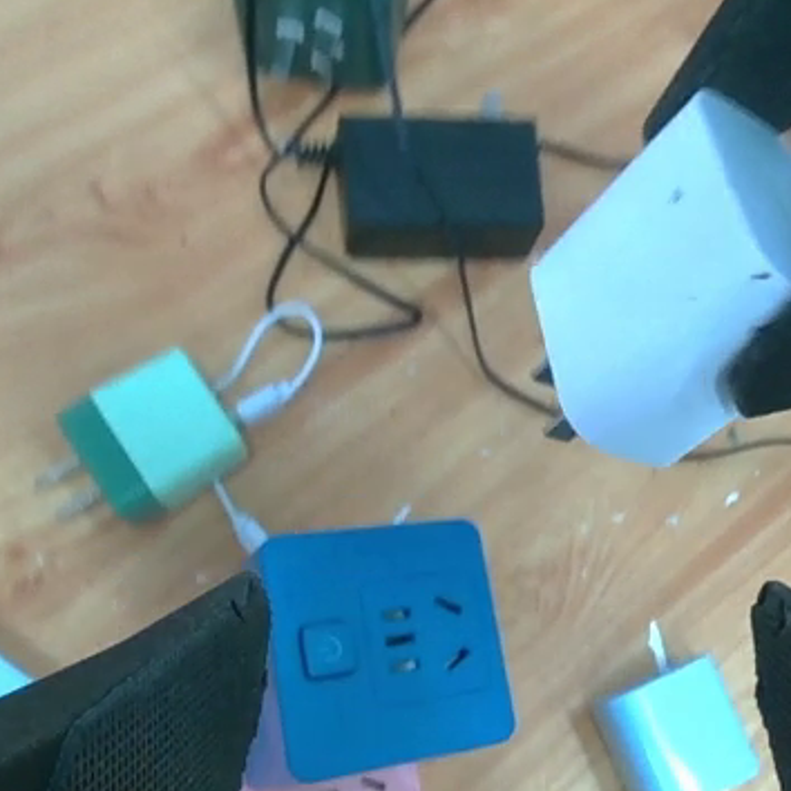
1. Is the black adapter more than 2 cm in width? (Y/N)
Y
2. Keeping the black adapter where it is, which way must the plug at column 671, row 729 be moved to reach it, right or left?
left
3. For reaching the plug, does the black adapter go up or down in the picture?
down
